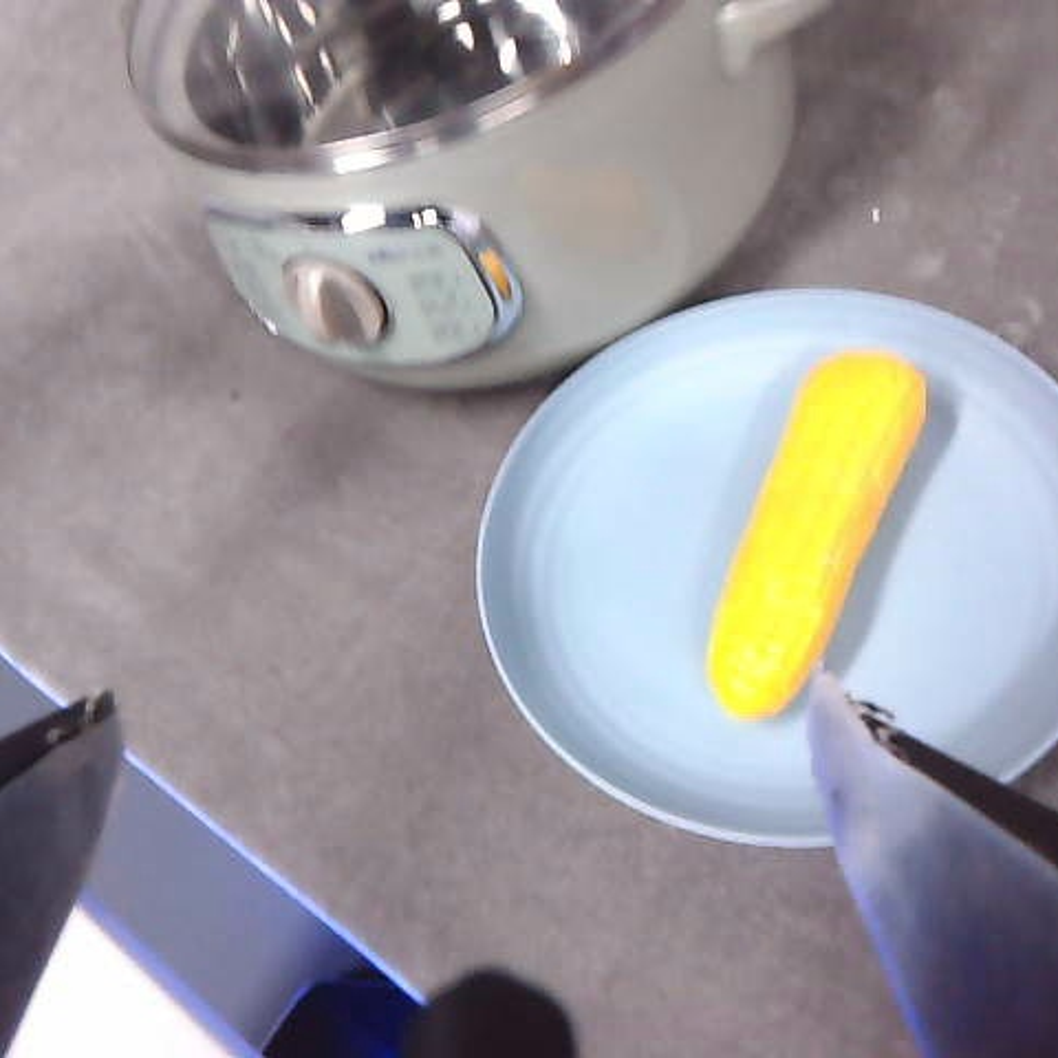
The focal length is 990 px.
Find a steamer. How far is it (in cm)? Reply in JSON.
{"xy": [479, 179], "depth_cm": 31.1}
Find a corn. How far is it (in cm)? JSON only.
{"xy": [821, 532], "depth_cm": 30.3}
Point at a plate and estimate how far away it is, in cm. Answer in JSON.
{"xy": [611, 554], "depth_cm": 36.1}
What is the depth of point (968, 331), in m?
0.34
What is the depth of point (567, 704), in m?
0.33
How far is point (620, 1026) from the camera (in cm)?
28.9
